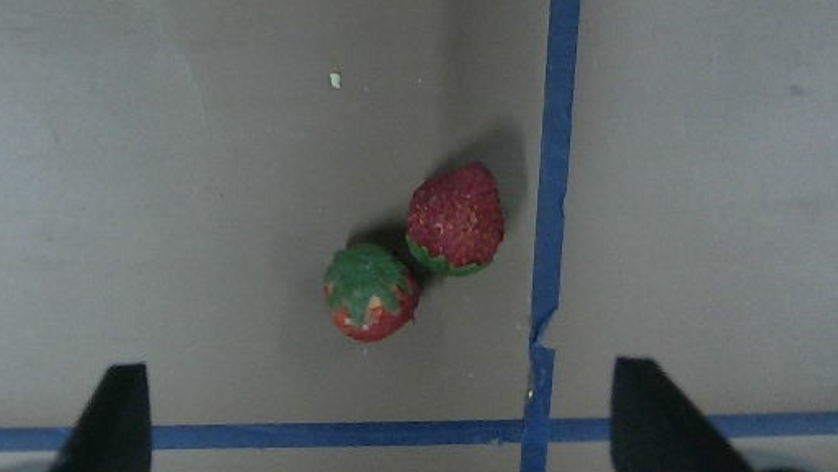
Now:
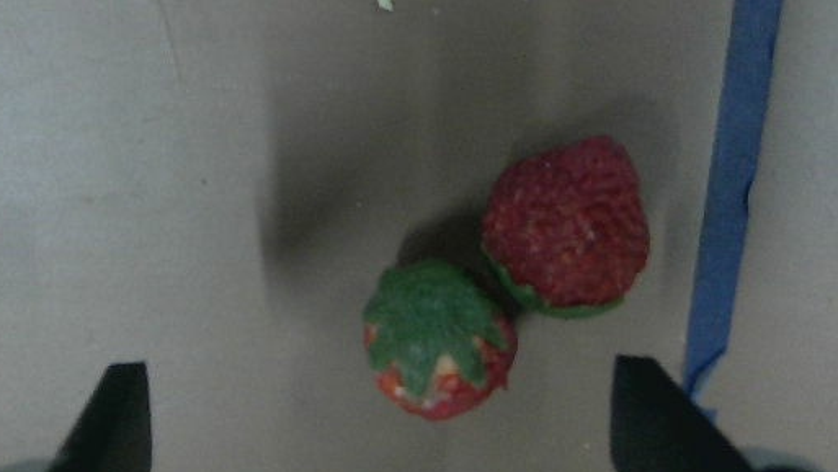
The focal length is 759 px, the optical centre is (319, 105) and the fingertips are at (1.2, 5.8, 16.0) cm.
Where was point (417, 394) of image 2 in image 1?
[358, 321]
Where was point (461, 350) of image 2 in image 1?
[384, 292]
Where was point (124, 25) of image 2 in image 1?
[175, 96]
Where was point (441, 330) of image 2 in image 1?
[372, 281]
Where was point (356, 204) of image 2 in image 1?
[320, 209]
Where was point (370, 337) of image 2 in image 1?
[328, 291]
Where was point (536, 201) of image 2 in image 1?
[442, 202]
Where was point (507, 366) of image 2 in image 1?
[413, 305]
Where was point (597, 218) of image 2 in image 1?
[478, 209]
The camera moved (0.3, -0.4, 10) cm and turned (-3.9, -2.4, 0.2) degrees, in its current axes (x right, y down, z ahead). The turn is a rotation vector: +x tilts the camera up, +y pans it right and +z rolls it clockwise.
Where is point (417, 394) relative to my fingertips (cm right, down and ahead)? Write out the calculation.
Match in image 1: (358, 321)
Lens distortion: small
With the camera's turn undone = (358, 321) rotated by (3.9, 2.4, -0.2) degrees = (390, 266)
Disparity in y = 266 − 394 = -128 px
Pixels from centre = 266 − 105 = 161 px
Depth = (focal length × move down − pixels from centre × move ahead) / disparity = (759 × (-0.4) − 161 × 10) / (-128) = (-303.6 − 1610) / (-128) = -1913.6 / (-128) = 14.9 cm
Right of the camera = (x − centre x) × depth / focal length = (417 − 319) × 14.9 / 759 = 1.9 cm
Down from the camera = (y − centre y) × depth / focal length = (394 − 105) × 14.9 / 759 = 5.7 cm
Offset = (right, down, depth) − fingertips = (1.9, 5.7, 14.9) − (1.2, 5.8, 16.0) = (0.7, -0.1, -1.1) cm
If I closed now, would that point be between the fingertips? yes
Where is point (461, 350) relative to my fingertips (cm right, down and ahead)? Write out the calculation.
Match in image 1: (384, 292)
Lens distortion: small
With the camera's turn undone = (384, 292) rotated by (3.9, 2.4, -0.2) degrees = (416, 238)
Disparity in y = 238 − 350 = -112 px
Pixels from centre = 238 − 105 = 133 px
Depth = (focal length × move down − pixels from centre × move ahead) / disparity = (759 × (-0.4) − 133 × 10) / (-112) = (-303.6 − 1330) / (-112) = -1633.6 / (-112) = 14.6 cm
Right of the camera = (x − centre x) × depth / focal length = (461 − 319) × 14.6 / 759 = 2.7 cm
Down from the camera = (y − centre y) × depth / focal length = (350 − 105) × 14.6 / 759 = 4.7 cm
Offset = (right, down, depth) − fingertips = (2.7, 4.7, 14.6) − (1.2, 5.8, 16.0) = (1.5, -1.1, -1.4) cm
If I closed now, would that point be between the fingertips? maybe
